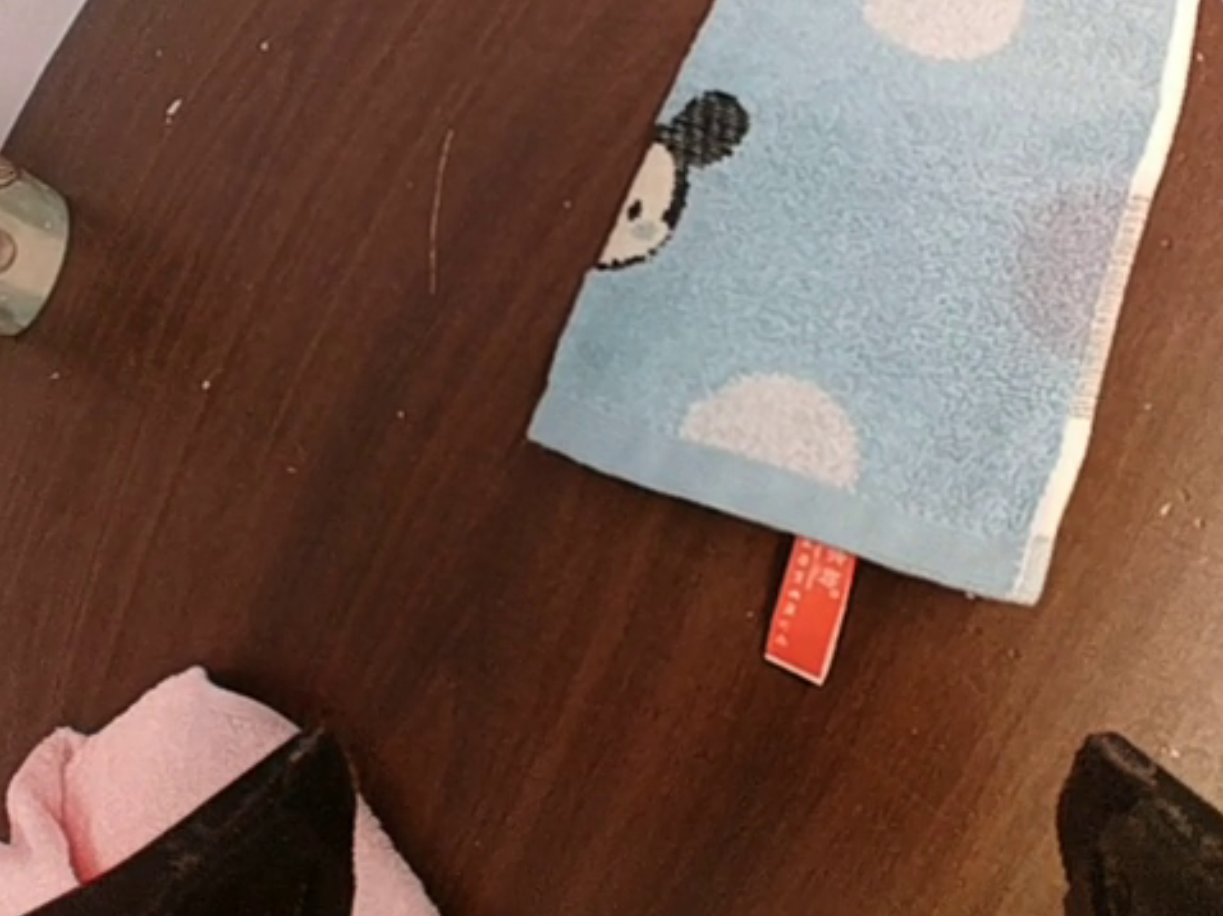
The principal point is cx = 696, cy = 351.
**so where's the red tag relative to the camera? x, y, z please, in cm, axes x forward, y left, z up.**
(18.1, -2.5, -5.3)

